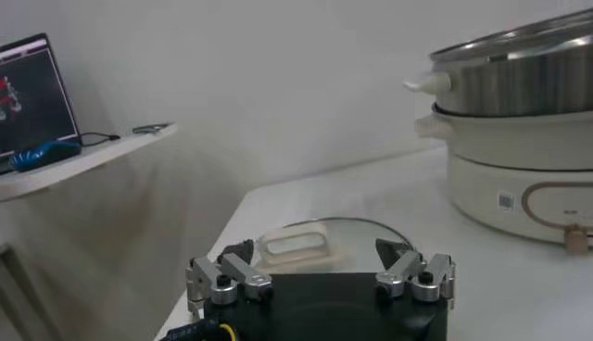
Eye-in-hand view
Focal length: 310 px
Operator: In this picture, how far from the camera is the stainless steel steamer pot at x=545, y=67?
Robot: 0.266 meters.
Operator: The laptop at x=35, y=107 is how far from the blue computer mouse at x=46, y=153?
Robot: 0.375 meters.
